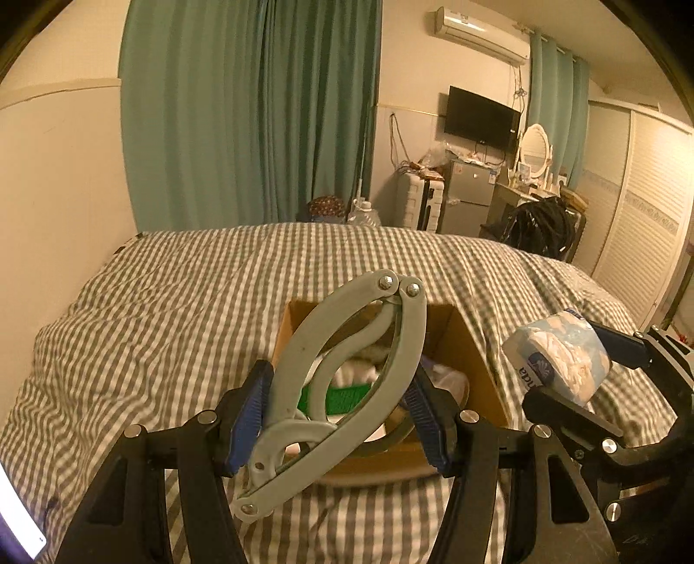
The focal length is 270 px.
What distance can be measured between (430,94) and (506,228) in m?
1.34

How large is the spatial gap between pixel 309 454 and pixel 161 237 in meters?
0.74

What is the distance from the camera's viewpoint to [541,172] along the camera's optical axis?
1.76 meters

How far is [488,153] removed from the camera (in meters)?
1.83

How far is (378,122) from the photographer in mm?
1811

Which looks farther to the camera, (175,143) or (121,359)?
(175,143)

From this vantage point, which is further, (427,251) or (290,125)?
(290,125)

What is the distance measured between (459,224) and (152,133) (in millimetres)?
2022

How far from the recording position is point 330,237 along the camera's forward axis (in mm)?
614

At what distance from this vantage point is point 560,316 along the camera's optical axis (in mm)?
111

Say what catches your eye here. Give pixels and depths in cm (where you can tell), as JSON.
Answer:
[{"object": "grey-and-white checked bedspread", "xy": [173, 313], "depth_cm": 40.4}, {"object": "grey folding hanger", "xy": [347, 382]}, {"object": "open cardboard box", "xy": [472, 360], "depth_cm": 26.8}]

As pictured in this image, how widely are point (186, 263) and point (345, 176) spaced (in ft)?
6.42

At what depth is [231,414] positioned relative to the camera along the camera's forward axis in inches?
3.03

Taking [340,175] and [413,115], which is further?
[340,175]

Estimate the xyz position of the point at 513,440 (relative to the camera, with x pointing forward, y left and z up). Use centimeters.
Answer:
(6.3, -5.8, -4.7)

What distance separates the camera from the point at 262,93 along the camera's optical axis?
160.8cm

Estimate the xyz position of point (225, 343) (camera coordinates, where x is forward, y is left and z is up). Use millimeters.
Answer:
(367, 164, -69)

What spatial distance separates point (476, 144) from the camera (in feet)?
5.92
